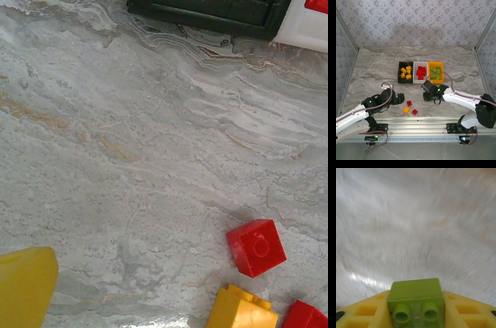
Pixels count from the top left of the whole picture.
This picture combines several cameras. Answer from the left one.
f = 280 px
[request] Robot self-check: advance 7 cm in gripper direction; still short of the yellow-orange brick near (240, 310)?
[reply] No
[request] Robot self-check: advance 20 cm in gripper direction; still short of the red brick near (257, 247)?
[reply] No
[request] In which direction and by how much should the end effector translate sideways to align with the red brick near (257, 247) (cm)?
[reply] Right 4.6 cm
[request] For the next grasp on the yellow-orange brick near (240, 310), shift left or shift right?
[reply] Right
